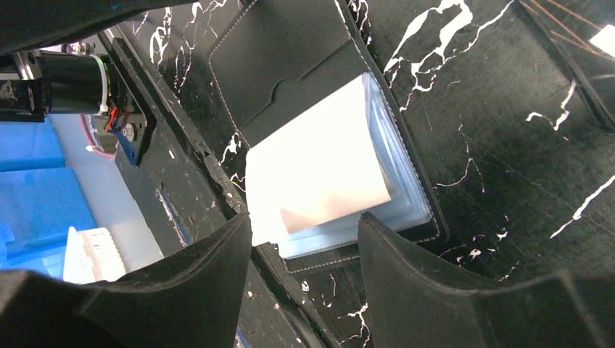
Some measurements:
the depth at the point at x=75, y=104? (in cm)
The point at x=75, y=104 sits about 31.6 centimeters away.

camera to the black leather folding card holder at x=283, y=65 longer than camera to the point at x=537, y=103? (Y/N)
Y

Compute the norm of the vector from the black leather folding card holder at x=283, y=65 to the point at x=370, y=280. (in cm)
Roughly 13.1 centimeters.

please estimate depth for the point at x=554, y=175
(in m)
About 0.110 meters.

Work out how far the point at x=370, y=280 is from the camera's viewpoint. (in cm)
12.0 centimeters, roughly.

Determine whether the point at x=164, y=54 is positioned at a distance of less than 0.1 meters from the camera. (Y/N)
N

